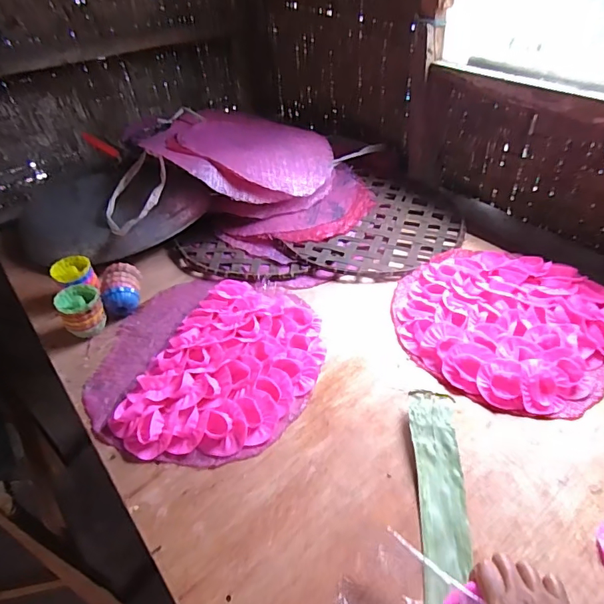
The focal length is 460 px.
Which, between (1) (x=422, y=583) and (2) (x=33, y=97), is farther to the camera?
(2) (x=33, y=97)

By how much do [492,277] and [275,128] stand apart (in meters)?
0.605

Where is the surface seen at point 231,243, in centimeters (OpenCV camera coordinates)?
(-13.8, -11.4, 89.3)

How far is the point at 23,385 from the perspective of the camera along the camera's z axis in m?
1.360

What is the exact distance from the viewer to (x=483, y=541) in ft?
1.589

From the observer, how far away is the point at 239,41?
4.634 ft

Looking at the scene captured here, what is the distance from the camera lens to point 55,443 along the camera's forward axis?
4.889 feet

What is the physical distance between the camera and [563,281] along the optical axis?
0.731 metres

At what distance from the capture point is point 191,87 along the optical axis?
1.434 metres

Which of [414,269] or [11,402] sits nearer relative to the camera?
[414,269]

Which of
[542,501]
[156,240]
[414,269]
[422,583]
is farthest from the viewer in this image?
[156,240]

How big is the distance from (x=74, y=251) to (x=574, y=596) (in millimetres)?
873

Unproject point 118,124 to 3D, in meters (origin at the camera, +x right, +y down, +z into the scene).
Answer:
(-0.544, -0.524, 1.354)

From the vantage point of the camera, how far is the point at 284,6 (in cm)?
125.3

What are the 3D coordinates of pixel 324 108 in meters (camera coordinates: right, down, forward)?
(0.064, -0.560, 1.322)

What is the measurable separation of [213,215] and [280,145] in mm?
212

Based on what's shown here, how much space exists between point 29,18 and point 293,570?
135.5 cm

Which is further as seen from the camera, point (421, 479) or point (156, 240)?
point (156, 240)

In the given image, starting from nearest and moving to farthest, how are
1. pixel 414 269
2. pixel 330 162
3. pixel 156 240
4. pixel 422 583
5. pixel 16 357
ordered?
pixel 422 583 < pixel 414 269 < pixel 156 240 < pixel 330 162 < pixel 16 357

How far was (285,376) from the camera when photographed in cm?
62.7

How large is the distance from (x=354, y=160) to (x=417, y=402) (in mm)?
656

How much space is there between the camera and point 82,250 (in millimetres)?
837

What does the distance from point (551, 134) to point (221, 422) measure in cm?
77.5
